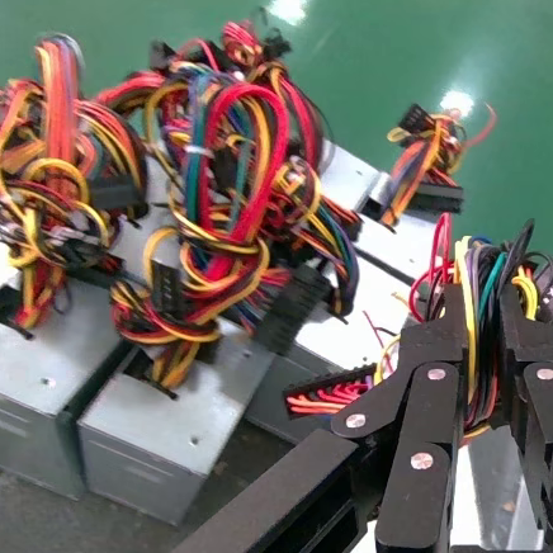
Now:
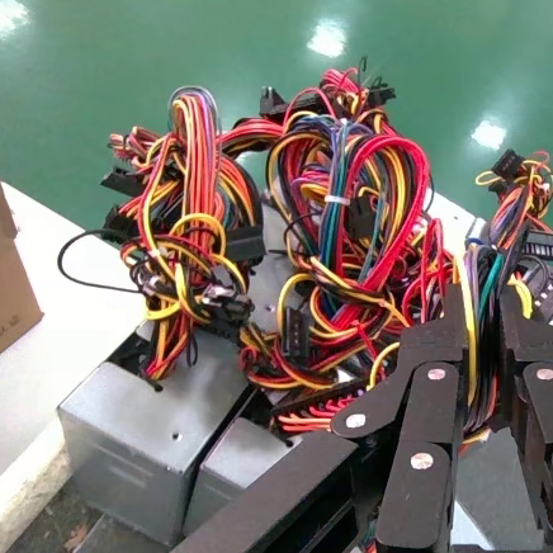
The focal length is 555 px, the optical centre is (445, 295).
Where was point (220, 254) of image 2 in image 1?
[81, 201]
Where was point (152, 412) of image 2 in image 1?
[23, 360]
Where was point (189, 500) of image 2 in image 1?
[80, 453]
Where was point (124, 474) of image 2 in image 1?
[4, 425]
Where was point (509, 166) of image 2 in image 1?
[416, 121]
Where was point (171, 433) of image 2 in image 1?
[41, 378]
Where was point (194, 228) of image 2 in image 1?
[53, 175]
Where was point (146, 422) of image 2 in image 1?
[16, 370]
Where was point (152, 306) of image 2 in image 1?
[14, 254]
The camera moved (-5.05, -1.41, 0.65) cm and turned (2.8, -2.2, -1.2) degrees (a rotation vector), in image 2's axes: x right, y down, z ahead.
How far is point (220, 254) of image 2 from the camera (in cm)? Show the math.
Match in image 1: (81, 201)
Lens distortion: small
Corrected for the turn = (81, 201) rotated by (-2.8, 2.2, 1.2) degrees = (115, 223)
Shift in x = 115 - 220 = -105 px
Pixels from centre = 115 - 445 = -330 px
Depth = (focal length * move right - pixels from centre * move ahead) / shift = (555 * (-5.05) - (-330) * 0.65) / (-105) = (-2802.75 - (-214.5)) / (-105) = -2588.25 / (-105) = 24.6 cm
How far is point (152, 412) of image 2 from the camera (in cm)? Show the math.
Match in image 1: (23, 360)
Lens distortion: too large to triangulate
Depth: about 24.2 cm
